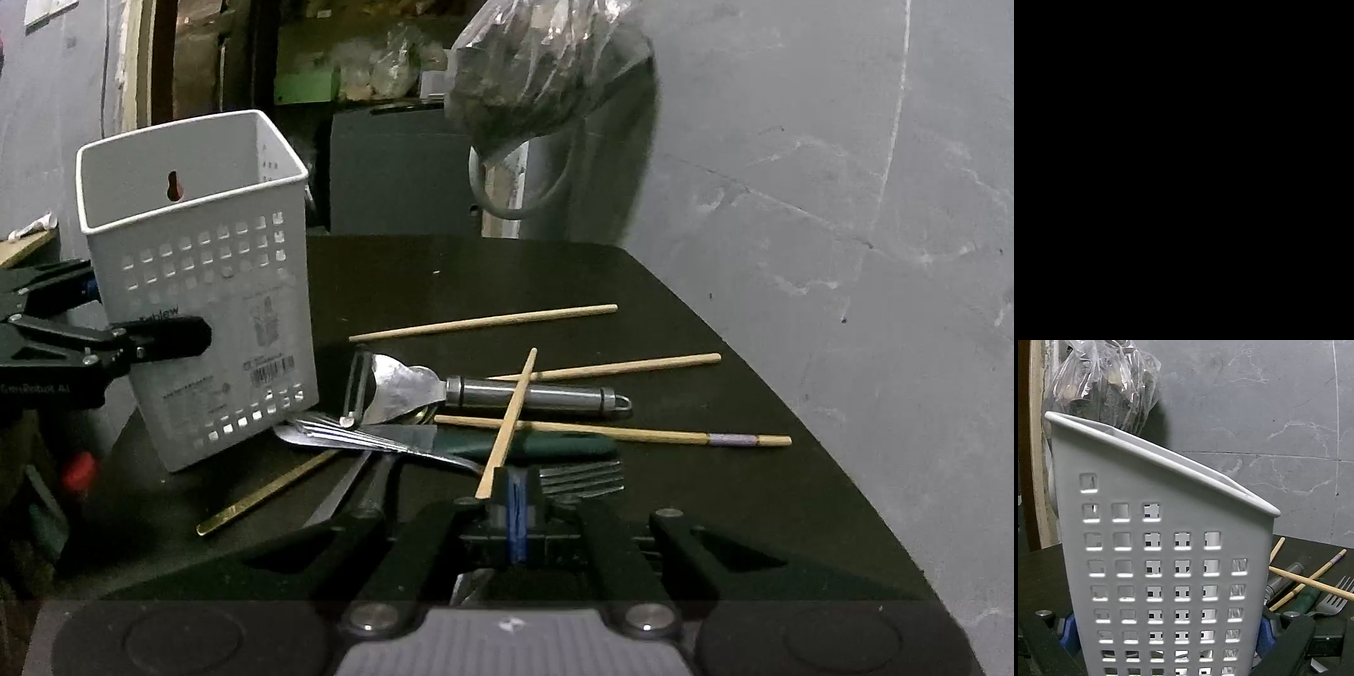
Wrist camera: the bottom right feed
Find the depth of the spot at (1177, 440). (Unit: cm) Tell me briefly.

63.9 cm or so.

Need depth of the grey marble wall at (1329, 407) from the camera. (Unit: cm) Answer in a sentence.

It's 45.3 cm away.

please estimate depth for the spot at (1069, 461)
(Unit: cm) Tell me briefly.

Somewhere near 8.6 cm.

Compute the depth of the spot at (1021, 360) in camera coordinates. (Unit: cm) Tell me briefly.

69.5 cm.

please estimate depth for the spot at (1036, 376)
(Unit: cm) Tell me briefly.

67.6 cm from the camera.

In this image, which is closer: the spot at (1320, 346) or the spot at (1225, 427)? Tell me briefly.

Going with the spot at (1320, 346).

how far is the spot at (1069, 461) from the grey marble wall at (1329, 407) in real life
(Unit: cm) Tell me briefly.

About 48.2 cm apart.

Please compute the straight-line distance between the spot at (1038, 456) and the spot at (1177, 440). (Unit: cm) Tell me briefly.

Around 37.1 cm, point to point.

